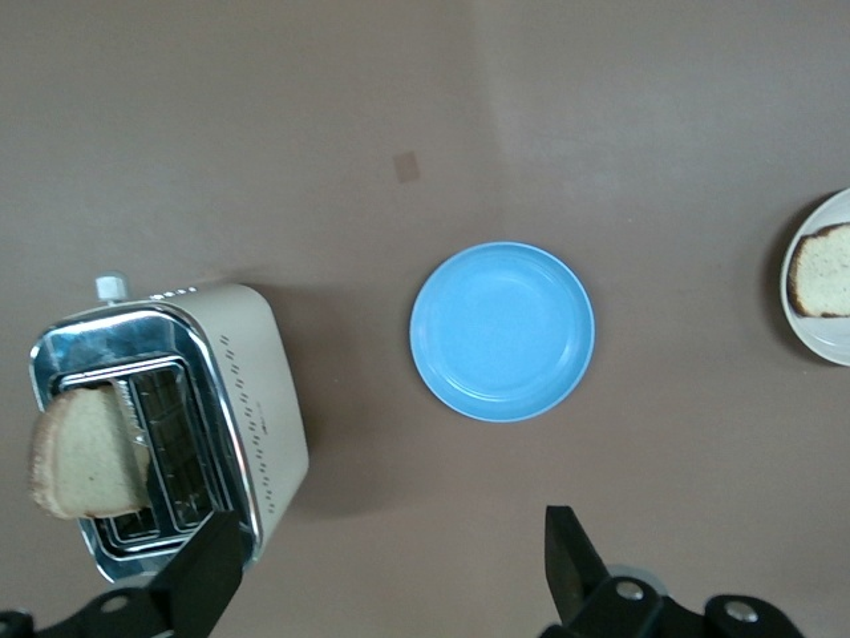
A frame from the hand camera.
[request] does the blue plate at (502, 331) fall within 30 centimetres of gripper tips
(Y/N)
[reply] N
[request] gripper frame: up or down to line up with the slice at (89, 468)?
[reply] The gripper should go down.
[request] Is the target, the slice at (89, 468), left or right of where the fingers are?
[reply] Left, no doubt.
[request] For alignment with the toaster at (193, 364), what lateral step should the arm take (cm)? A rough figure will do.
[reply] Probably 18 centimetres left.
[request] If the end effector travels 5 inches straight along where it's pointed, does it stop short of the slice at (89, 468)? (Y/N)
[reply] Y
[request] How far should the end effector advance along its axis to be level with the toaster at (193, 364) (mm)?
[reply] Roughly 242 millimetres.
